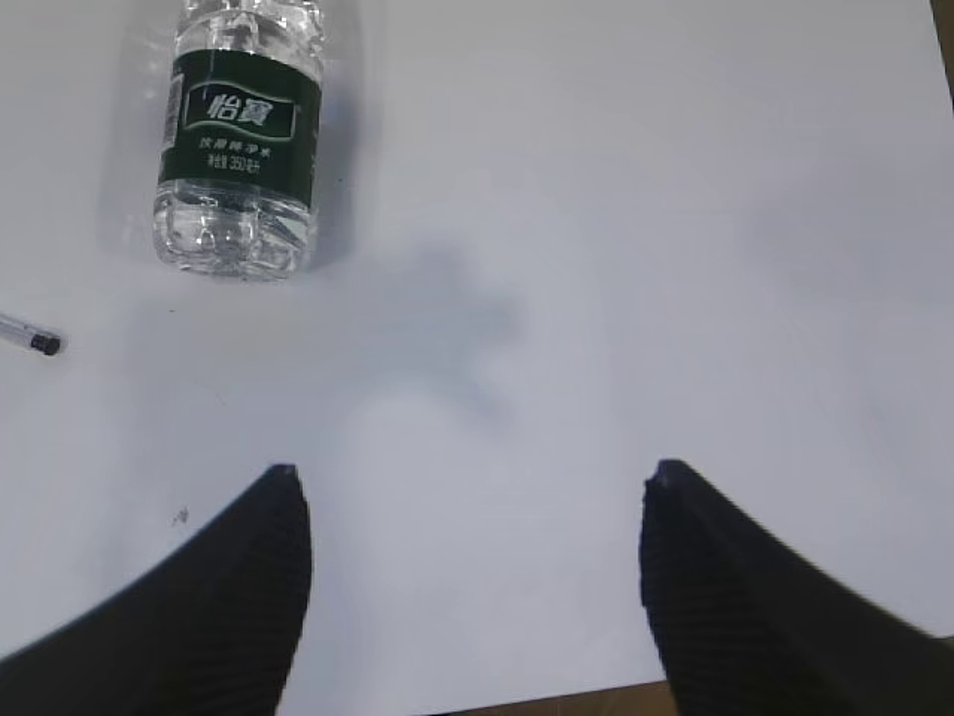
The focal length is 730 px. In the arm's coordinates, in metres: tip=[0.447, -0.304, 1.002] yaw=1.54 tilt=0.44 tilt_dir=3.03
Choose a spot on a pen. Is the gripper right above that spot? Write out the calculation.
Pen: at (15, 331)
Where the gripper would land: (446, 392)
Error right in the picture ≈ -0.191 m
Error up in the picture ≈ 0.029 m
Picture right, in the arm's axes = (cos(yaw), sin(yaw)) = (cos(1.54), sin(1.54)) = (0.031, 1.000)
Picture up, in the arm's axes = (-sin(yaw), cos(yaw)) = (-1.000, 0.031)
Move = error right × picture right + error up × picture up = -0.191 × (0.031, 1.000) + 0.029 × (-1.000, 0.031) = (-0.035, -0.190) m
Goal = tip + move = (0.447, -0.304) + (-0.035, -0.190) = (0.412, -0.494) m
Length of the move = √((-0.035)² + (-0.190)²) = 0.193 m
Lined up (within 0.02 m)? 0.193 ≥ 0.02, so no
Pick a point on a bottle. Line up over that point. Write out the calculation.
Bottle: at (236, 212)
Where the gripper would land: (446, 392)
Error right in the picture ≈ -0.082 m
Error up in the picture ≈ 0.075 m
Picture right, in the arm's axes = (cos(yaw), sin(yaw)) = (cos(1.54), sin(1.54)) = (0.031, 1.000)
Picture up, in the arm's axes = (-sin(yaw), cos(yaw)) = (-1.000, 0.031)
Move = error right × picture right + error up × picture up = -0.082 × (0.031, 1.000) + 0.075 × (-1.000, 0.031) = (-0.078, -0.080) m
Goal = tip + move = (0.447, -0.304) + (-0.078, -0.080) = (0.369, -0.384) m
Length of the move = √((-0.078)² + (-0.080)²) = 0.112 m
Already lined up (within 0.02 m)? 0.112 ≥ 0.02, so no
